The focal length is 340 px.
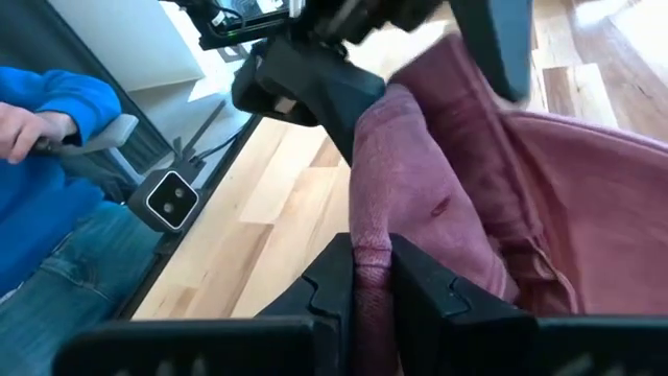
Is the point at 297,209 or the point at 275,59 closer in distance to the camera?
the point at 275,59

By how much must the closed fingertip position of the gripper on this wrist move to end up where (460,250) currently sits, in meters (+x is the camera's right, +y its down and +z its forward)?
(0.033, 0.003, 0.011)

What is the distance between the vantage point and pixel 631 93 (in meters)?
0.276

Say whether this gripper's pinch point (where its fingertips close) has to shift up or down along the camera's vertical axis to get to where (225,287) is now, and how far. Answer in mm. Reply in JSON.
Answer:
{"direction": "down", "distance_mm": 60}

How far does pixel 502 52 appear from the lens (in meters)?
0.106

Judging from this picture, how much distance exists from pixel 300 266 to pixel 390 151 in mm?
170

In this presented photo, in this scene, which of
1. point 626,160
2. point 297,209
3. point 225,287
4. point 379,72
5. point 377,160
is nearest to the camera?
point 377,160

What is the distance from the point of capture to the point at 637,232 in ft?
0.464

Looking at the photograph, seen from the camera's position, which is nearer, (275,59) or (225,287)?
(275,59)

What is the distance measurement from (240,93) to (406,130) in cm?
9.0

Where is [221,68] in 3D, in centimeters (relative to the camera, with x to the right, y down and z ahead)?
(-99.2, -102.4, 285.1)

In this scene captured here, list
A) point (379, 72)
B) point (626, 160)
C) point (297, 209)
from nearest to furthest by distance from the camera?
point (626, 160), point (297, 209), point (379, 72)

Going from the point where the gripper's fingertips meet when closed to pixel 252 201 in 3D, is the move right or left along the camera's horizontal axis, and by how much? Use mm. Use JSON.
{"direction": "left", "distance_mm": 96}

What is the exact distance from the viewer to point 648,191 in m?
0.135

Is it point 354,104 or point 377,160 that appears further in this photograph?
point 354,104

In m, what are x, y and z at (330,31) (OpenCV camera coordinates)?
(-0.004, -0.072, 0.154)

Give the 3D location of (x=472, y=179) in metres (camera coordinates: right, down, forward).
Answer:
(0.057, -0.005, 0.146)

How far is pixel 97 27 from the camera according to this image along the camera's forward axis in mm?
2587

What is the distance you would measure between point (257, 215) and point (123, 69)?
3295 millimetres

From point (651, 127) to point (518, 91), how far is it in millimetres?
223

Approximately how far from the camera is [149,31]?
2.570 metres

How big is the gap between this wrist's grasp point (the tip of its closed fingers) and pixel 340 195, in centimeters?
19.2

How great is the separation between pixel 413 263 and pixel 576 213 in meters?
0.110

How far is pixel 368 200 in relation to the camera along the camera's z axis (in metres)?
0.103

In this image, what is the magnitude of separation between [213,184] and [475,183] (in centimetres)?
29.6

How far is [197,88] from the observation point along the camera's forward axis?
286.5 cm

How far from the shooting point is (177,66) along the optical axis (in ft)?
9.169
